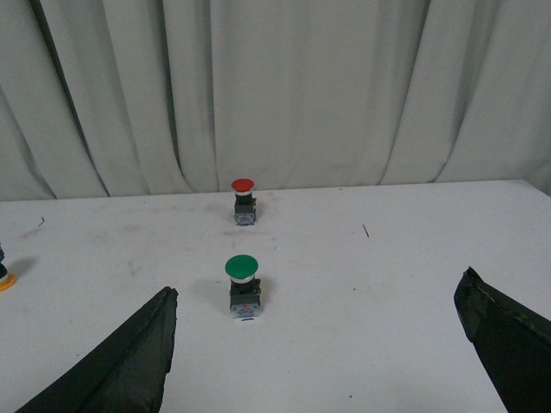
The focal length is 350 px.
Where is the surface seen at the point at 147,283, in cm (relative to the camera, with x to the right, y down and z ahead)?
(-18.2, 10.9, 48.6)

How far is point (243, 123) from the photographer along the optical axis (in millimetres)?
620

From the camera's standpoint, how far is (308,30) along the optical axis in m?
0.541

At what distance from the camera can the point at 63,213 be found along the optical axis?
2.169ft

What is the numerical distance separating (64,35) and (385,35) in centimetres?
50.2

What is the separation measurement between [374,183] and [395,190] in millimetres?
44

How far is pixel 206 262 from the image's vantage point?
522 millimetres

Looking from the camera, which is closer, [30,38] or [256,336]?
[256,336]

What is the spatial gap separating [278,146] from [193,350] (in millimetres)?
395

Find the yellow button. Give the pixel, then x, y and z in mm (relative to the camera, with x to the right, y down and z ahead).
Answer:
[2, 274], at (-387, 96, 484)

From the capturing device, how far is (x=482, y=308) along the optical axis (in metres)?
0.089

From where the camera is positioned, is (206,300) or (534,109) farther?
(534,109)

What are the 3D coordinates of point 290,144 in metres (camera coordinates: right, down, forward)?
(0.028, -0.116, 0.650)

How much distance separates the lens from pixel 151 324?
0.082 metres

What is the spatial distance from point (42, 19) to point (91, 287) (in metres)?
0.419

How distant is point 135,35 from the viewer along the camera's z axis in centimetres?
52.9

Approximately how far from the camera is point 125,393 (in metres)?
0.071

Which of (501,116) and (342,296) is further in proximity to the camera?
(501,116)
